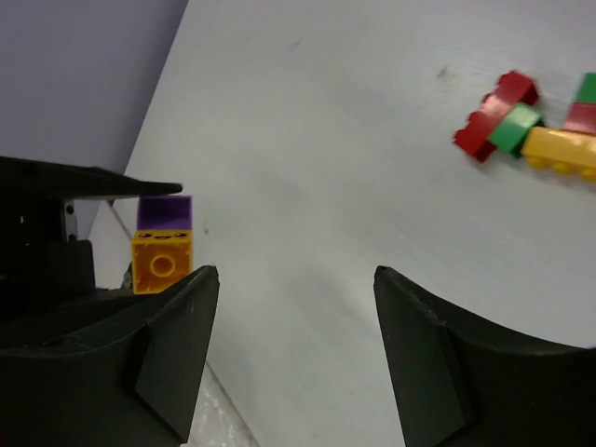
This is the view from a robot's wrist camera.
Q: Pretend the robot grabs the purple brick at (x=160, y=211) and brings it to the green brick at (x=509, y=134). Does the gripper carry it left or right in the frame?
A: right
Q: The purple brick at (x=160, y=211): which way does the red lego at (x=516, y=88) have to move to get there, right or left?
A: left
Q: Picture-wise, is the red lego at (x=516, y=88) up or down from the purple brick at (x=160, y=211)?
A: up
